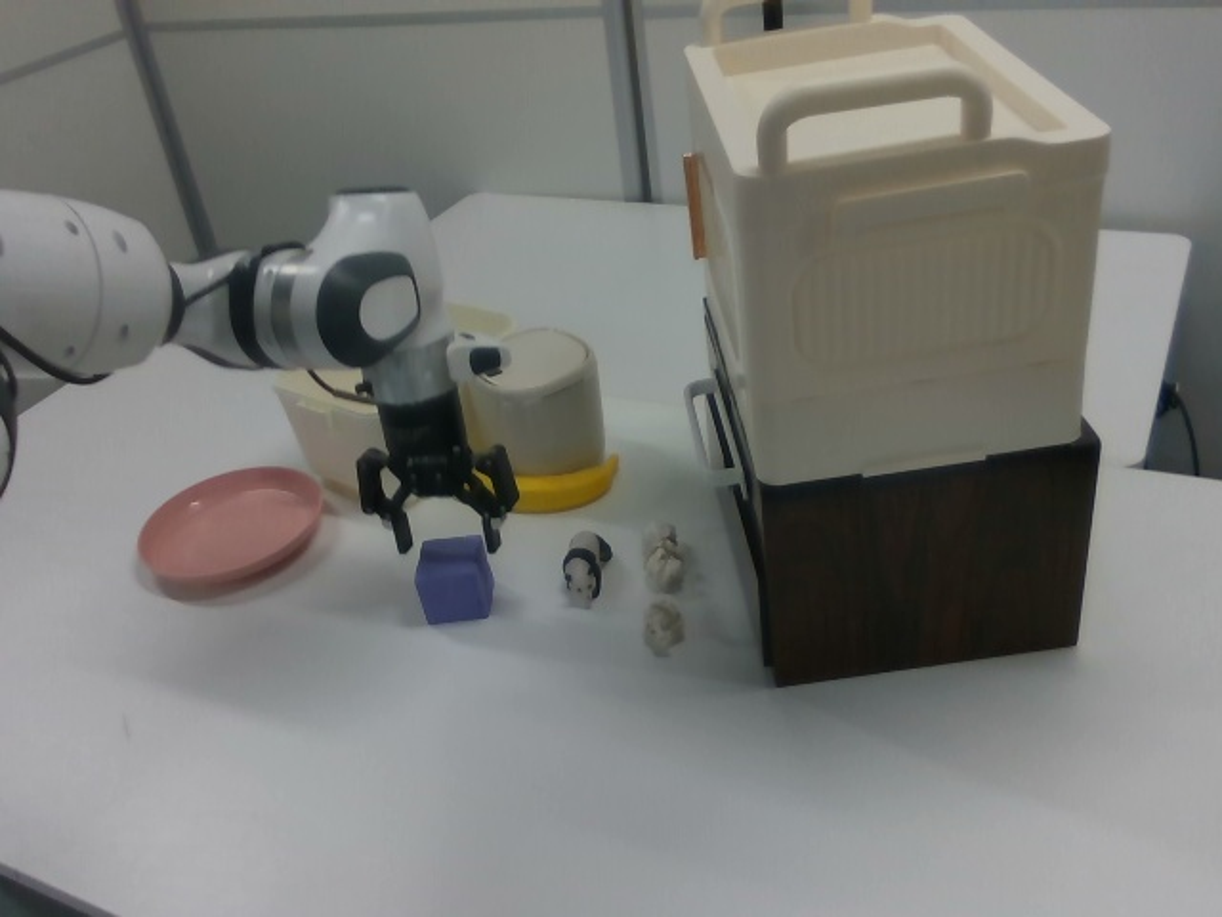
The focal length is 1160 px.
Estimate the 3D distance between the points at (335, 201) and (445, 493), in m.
0.283
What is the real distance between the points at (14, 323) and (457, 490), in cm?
47.3
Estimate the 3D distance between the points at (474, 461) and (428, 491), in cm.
5.6
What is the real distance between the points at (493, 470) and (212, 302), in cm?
28.1
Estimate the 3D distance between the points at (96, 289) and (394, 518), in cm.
46.6
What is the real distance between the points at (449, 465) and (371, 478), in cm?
8.2
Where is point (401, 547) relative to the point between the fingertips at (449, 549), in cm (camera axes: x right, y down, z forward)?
-4.6, -0.2, -0.1
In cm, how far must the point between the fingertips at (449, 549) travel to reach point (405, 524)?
5.0
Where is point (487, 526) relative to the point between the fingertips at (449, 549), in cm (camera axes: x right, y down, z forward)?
4.0, -2.4, -3.5
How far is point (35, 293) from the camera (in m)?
0.645
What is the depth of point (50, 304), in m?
0.655
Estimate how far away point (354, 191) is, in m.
0.949
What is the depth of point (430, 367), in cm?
100.2
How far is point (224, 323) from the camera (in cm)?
92.5
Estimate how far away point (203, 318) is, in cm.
91.8
